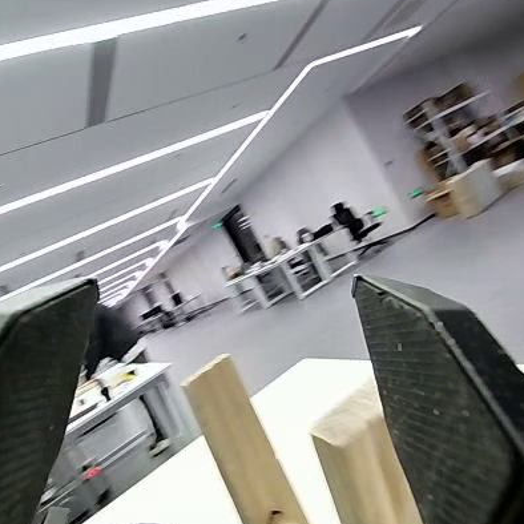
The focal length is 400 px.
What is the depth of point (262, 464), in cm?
25.0
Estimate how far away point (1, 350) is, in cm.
6.3
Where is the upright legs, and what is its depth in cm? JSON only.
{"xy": [234, 444], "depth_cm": 24.9}
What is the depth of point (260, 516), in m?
0.242
